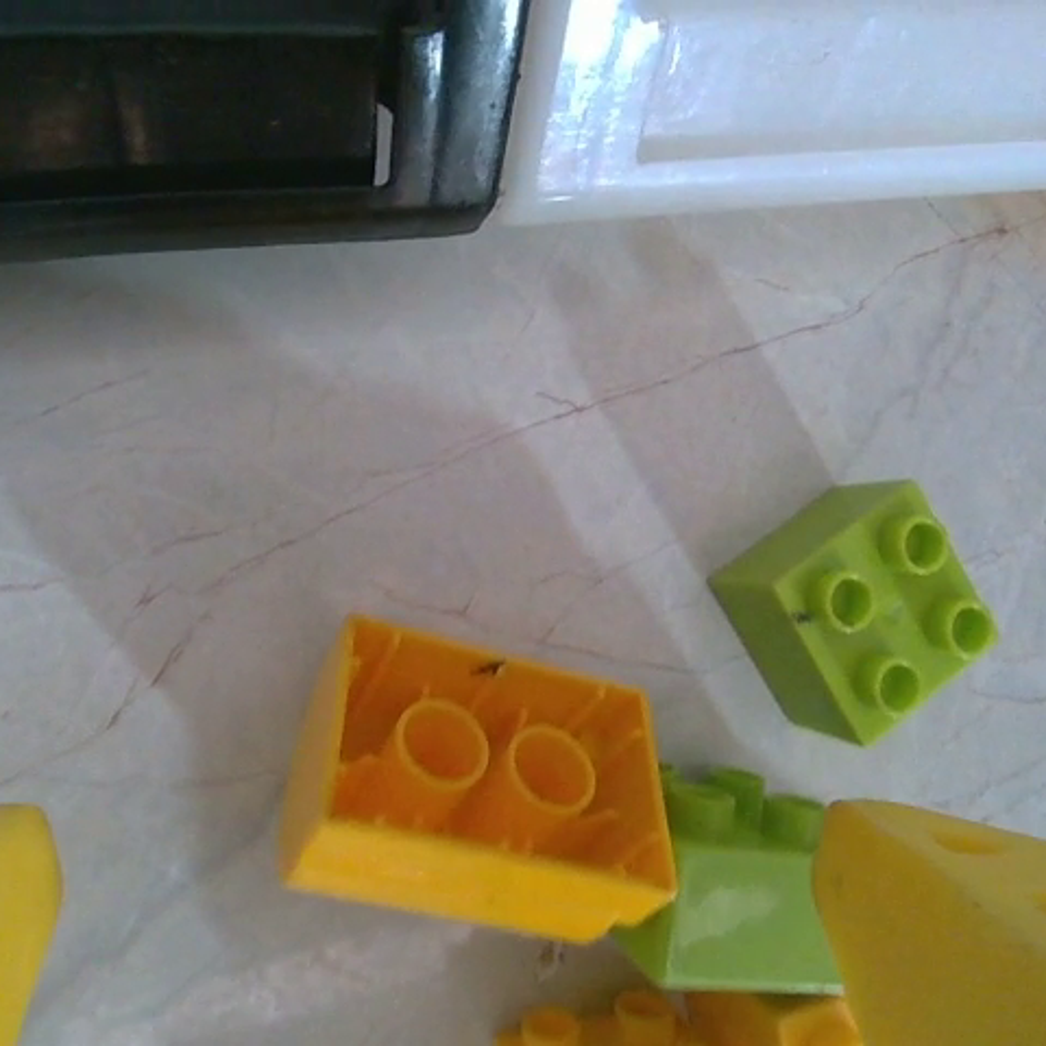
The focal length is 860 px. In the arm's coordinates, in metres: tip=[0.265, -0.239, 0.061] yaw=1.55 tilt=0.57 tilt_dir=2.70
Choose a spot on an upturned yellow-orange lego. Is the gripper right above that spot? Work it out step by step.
Upturned yellow-orange lego: pixel (473, 787)
Spot straight below the gripper: (415, 827)
Gap right in the picture ≈ 0.012 m
Gap up in the picture ≈ 0.001 m
Picture right, in the arm's axes = (cos(yaw), sin(yaw)) = (cos(1.55), sin(1.55)) = (0.021, 1.000)
Picture up, in the arm's axes = (-sin(yaw), cos(yaw)) = (-1.000, 0.021)
Move = gap right × picture right + gap up × picture up = 0.012 × (0.021, 1.000) + 0.001 × (-1.000, 0.021) = (-0.001, 0.012) m
New position = tip + move = (0.265, -0.239) + (-0.001, 0.012) = (0.264, -0.227) m
Distance to move = √((-0.001)² + 0.012²) = 0.012 m
Lined up (within 0.02 m)? 0.012 < 0.02, so yes
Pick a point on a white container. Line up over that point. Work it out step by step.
White container: pixel (833, 179)
Spot straight below the gripper: (415, 827)
Gap right in the picture ≈ 0.061 m
Gap up in the picture ≈ 0.086 m
Picture right, in the arm's axes = (cos(yaw), sin(yaw)) = (cos(1.55), sin(1.55)) = (0.021, 1.000)
Picture up, in the arm's axes = (-sin(yaw), cos(yaw)) = (-1.000, 0.021)
Move = gap right × picture right + gap up × picture up = 0.061 × (0.021, 1.000) + 0.086 × (-1.000, 0.021) = (-0.085, 0.063) m
New position = tip + move = (0.265, -0.239) + (-0.085, 0.063) = (0.180, -0.176) m
Distance to move = √((-0.085)² + 0.063²) = 0.106 m
Already lined up (within 0.02 m)? 0.106 ≥ 0.02, so no
